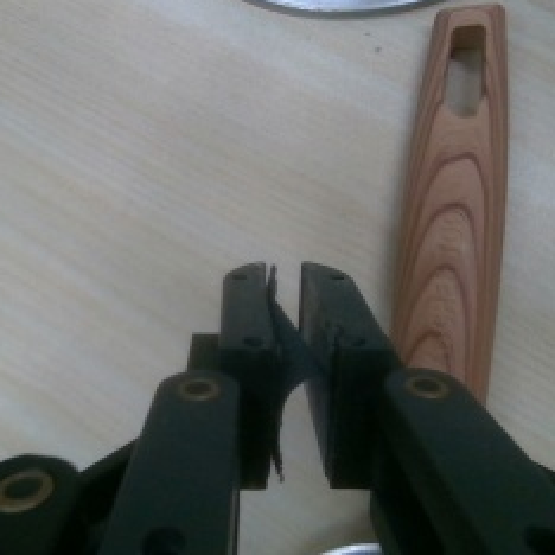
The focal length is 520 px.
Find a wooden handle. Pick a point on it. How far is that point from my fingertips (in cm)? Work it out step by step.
Where the fingertips would meet: pixel (277, 300), depth ≈ 11.2 cm
Wooden handle: pixel (456, 186), depth ≈ 13.0 cm
Forward = object depth − fingertip depth = 13.0 − 11.2 = 1.8 cm
Right of the fingertips ≈ 4.7 cm
Down from the fingertips ≈ -2.8 cm
Distance = √(forward² + right² + down²) = √(1.8² + 4.7² + (-2.8)²) = 5.8 cm
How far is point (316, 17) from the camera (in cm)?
14.0
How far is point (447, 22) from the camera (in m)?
0.131
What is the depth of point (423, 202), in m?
0.132
